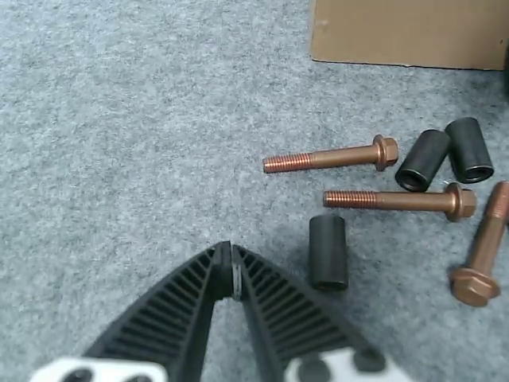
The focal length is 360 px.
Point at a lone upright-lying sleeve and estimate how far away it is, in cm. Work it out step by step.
Pixel: (328, 252)
Edge pixels: (328, 214), (328, 290)
Apparent span = 290 - 214 = 76 px
Actual span ~ 2.9 cm
Depth = focal length * actual span / apparent span = 360 * 2.9 / 76 = 13.7 cm
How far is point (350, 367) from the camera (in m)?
0.071
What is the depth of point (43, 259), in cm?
14.5
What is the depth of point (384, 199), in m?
0.152
